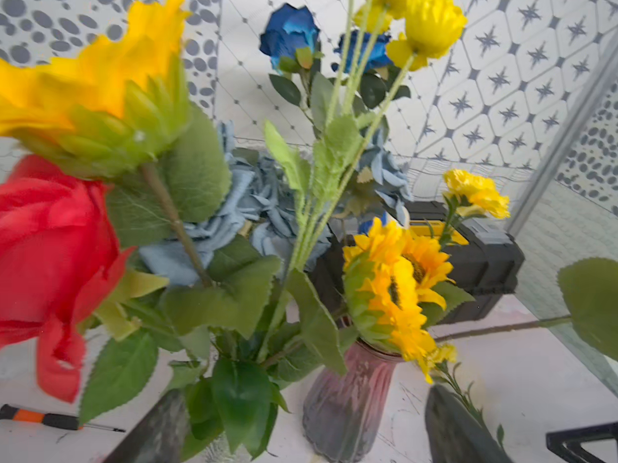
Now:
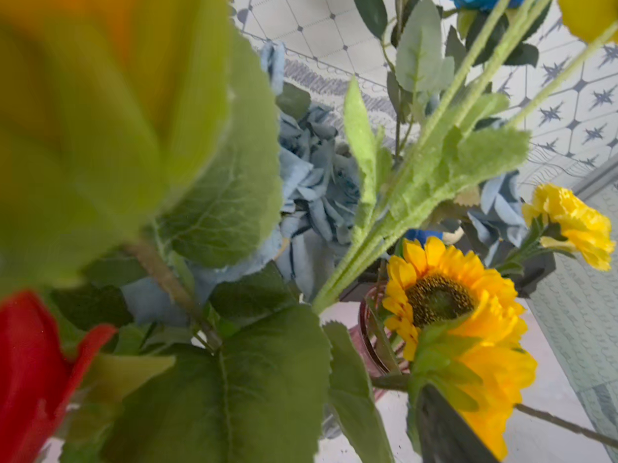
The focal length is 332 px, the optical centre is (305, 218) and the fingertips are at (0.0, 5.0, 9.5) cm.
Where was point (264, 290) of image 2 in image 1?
[242, 255]
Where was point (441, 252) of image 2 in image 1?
[383, 236]
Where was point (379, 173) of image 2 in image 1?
[300, 172]
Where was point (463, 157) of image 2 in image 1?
[330, 138]
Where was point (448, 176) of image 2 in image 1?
[332, 155]
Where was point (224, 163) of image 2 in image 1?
[195, 160]
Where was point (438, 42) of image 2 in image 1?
[336, 98]
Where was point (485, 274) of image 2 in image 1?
[414, 240]
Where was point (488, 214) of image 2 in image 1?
[384, 184]
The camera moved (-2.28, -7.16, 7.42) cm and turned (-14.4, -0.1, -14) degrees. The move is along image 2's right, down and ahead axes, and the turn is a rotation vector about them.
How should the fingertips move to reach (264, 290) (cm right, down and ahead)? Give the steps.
Same point in image 1: (242, 255)
Lens distortion: small
Without the rotation = (242, 255) rotated by (14.4, 0.1, 14) degrees = (245, 155)
Parallax in y = 155 − 290 = -135 px
Pixels from centre = 155 − 218 = -63 px
Depth = (focal length × move down − pixels from centre × move ahead) / parallax = (332 × (-7.16) − (-63) × 7.42) / (-135) = (-2377.12 − (-467.46)) / (-135) = -1909.66 / (-135) = 14.1 cm
Right of the camera ≈ -1.7 cm
Down from the camera ≈ 2.9 cm
From the fingertips = (right, down, depth) − fingertips = (-1.7, 2.9, 14.1) − (0.0, 5.0, 9.5) = (-1.7, -2.1, 4.6) cm
Is that point where the fingertips would close? no
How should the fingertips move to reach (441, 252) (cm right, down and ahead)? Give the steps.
Same point in image 1: (383, 236)
Lens distortion: small
Without the rotation = (383, 236) rotated by (14.4, 0.1, 14) degrees = (388, 171)
Parallax in y = 171 − 252 = -81 px
Pixels from centre = 171 − 218 = -47 px
Depth = (focal length × move down − pixels from centre × move ahead) / parallax = (332 × (-7.16) − (-47) × 7.42) / (-81) = (-2377.12 − (-348.74)) / (-81) = -2028.38 / (-81) = 25.0 cm
Right of the camera ≈ 10.3 cm
Down from the camera ≈ 2.4 cm
From the fingertips = (right, down, depth) − fingertips = (10.3, 2.4, 25.0) − (0.0, 5.0, 9.5) = (10.3, -2.6, 15.5) cm
Is that point where the fingertips would close? no
